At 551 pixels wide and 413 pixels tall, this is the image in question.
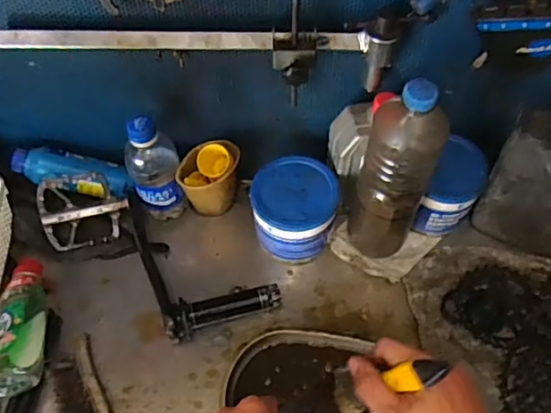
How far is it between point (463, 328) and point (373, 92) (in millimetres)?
295

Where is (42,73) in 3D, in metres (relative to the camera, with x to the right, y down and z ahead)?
(-0.262, -0.150, 0.622)

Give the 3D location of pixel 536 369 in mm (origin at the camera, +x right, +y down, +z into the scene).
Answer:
(287, 180, 590)

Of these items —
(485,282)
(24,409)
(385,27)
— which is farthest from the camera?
(485,282)

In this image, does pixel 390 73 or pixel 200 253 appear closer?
pixel 390 73

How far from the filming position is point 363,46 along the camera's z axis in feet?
1.802

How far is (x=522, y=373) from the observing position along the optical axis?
1.942 feet

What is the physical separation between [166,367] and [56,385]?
0.116 meters

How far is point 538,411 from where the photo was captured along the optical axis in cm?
56.4

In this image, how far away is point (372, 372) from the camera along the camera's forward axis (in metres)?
0.446

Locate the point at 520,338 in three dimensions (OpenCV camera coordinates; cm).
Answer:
(28.2, 15.2, 61.8)

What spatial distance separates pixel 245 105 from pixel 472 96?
277mm

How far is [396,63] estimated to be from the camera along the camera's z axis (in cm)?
60.5

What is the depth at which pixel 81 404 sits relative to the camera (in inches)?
22.88

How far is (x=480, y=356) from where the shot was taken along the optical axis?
0.615 meters

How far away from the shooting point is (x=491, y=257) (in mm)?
680

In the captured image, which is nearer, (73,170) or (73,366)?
(73,366)

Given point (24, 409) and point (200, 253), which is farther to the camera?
point (200, 253)

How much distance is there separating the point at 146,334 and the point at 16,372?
0.140 m

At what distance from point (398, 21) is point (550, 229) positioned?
30.4 cm

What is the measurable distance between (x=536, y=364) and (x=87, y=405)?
48.9 cm

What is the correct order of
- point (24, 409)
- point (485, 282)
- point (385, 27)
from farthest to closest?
point (485, 282) → point (24, 409) → point (385, 27)

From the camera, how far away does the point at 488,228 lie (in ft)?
2.262
